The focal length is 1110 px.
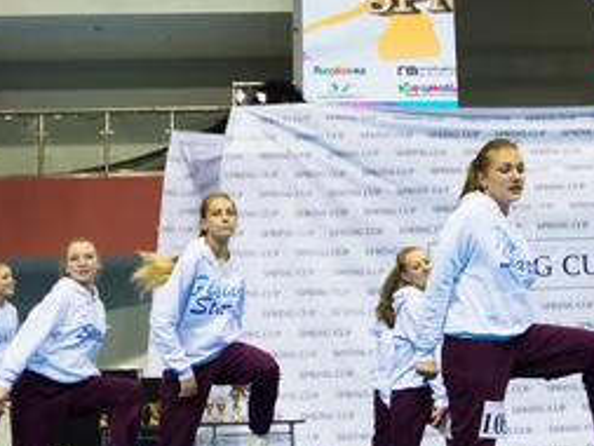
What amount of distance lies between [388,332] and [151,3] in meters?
10.8

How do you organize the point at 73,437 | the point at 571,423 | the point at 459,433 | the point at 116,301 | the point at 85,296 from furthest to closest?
the point at 116,301, the point at 73,437, the point at 571,423, the point at 85,296, the point at 459,433

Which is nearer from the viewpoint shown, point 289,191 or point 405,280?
point 405,280

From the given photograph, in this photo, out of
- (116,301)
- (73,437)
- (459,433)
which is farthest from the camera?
(116,301)

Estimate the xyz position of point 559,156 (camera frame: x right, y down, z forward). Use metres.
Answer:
(2.63, -0.67, 10.94)

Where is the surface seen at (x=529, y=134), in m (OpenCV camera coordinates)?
(2.34, -0.89, 11.04)

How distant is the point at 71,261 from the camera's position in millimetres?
5961

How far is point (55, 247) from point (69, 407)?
877 cm

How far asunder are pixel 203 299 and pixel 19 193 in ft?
31.0

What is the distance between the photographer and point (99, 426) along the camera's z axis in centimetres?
1266

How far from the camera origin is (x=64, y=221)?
47.3ft

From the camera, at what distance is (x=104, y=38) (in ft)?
59.3

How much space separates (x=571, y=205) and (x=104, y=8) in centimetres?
878

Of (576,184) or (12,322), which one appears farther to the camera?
(576,184)

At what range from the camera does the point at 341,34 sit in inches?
521

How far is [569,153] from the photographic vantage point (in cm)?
1095

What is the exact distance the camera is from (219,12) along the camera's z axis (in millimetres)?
16708

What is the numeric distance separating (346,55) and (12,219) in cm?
479

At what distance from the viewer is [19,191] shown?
14.5 metres

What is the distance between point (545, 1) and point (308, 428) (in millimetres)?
5621

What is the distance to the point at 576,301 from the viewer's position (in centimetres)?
1068

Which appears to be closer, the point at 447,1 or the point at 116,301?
the point at 447,1

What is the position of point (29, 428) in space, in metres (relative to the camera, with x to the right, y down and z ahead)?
(-1.32, 1.01, 5.68)
